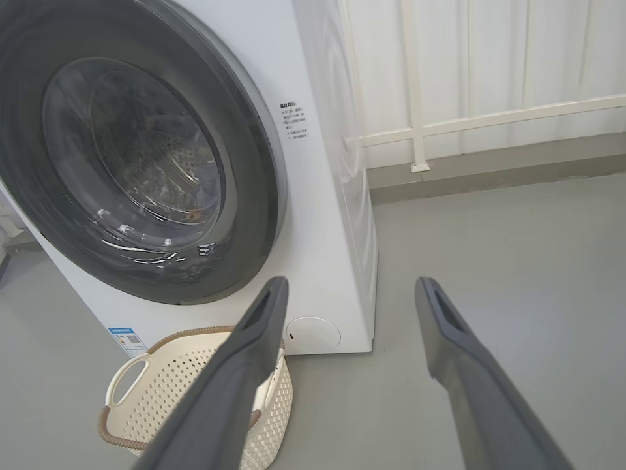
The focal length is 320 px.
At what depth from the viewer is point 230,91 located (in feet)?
1.162

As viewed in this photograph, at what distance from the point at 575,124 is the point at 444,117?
496 mm

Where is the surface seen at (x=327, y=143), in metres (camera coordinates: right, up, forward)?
(0.018, 0.117, 0.415)

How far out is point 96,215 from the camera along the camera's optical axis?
556mm

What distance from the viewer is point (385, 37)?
1.004 metres

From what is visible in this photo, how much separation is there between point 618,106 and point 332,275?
1.217m

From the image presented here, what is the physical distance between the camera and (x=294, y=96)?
386 millimetres

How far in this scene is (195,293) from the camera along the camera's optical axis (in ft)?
1.770

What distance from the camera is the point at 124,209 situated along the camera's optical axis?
0.576m

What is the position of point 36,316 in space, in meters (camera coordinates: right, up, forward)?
(-0.923, -0.274, 1.120)

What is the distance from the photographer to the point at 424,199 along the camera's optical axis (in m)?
1.167

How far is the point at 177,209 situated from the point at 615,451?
0.717 metres

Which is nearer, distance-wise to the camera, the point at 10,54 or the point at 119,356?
the point at 10,54

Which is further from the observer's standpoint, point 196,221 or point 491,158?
point 491,158

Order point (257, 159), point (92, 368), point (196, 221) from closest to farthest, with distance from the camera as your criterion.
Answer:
point (257, 159), point (196, 221), point (92, 368)

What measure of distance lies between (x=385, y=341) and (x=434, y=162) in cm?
84.8

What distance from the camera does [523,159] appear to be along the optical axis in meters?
1.091

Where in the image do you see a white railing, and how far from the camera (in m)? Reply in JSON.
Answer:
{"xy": [544, 108], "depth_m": 1.006}
